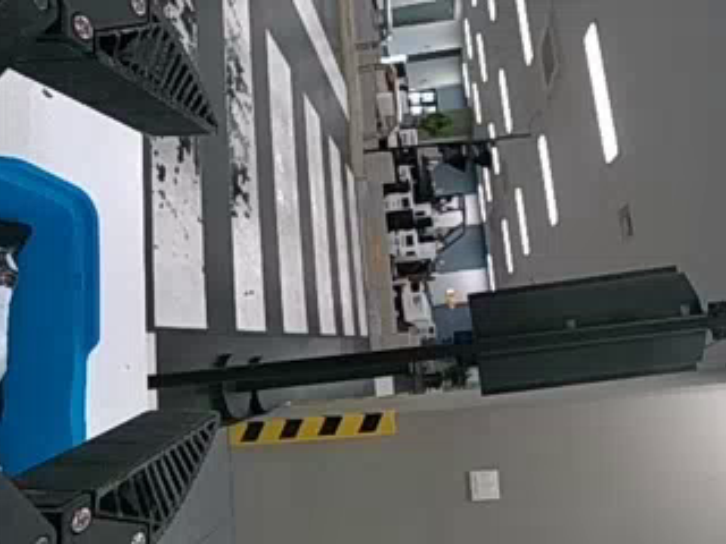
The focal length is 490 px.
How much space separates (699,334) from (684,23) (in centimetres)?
238.3

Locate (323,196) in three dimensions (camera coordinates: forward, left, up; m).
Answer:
(4.814, 0.376, 0.738)

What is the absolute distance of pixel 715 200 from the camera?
2697 millimetres

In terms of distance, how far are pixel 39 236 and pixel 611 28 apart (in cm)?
470.3

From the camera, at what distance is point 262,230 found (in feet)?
10.171

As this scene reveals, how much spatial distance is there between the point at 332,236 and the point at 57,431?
4.683 m

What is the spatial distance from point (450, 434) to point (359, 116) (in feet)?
18.545

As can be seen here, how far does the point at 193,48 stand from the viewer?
241.0 cm

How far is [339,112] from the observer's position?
6.216 meters

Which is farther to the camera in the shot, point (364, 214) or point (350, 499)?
point (364, 214)

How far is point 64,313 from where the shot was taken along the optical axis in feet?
1.230

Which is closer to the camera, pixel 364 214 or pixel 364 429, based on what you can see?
pixel 364 429

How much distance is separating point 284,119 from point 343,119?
288.6 cm

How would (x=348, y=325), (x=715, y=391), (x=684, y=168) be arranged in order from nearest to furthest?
(x=715, y=391), (x=684, y=168), (x=348, y=325)

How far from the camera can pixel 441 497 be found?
7.015ft

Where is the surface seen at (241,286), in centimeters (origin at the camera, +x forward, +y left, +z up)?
(270.4, 64.7, -7.9)

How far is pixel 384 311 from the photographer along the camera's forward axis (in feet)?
23.563

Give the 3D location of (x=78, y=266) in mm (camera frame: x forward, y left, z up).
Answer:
(383, 213, 4)

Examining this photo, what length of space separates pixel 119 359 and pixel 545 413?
6.534 feet

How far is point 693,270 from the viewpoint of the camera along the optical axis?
3043 millimetres

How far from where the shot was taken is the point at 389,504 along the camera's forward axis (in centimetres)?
217.1

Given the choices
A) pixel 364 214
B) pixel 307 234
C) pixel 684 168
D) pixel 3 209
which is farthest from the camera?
pixel 364 214
